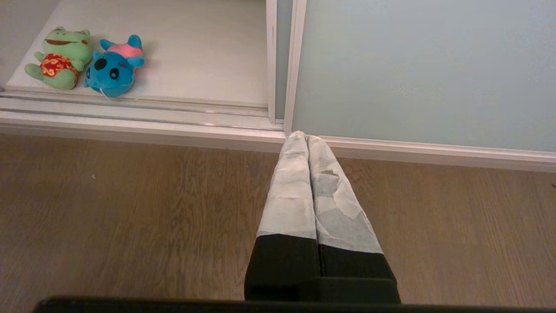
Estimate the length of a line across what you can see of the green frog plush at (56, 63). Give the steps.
Physical size ≈ 16.2 cm
Edges: (45, 83), (76, 31)
Size in pixels = √((76 - 45)² + (83 - 31)²) = 61 px
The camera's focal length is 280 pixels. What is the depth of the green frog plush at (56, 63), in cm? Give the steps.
Depth = focal length · physical size / size in pixels = 280 · 16.2 / 61 = 74.4 cm
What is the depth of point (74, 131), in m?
0.79
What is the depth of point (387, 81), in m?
0.55
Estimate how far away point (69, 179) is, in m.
0.75
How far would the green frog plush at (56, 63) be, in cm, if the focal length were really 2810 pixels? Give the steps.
Depth = focal length · physical size / size in pixels = 2810 · 16.2 / 61 = 746.3 cm
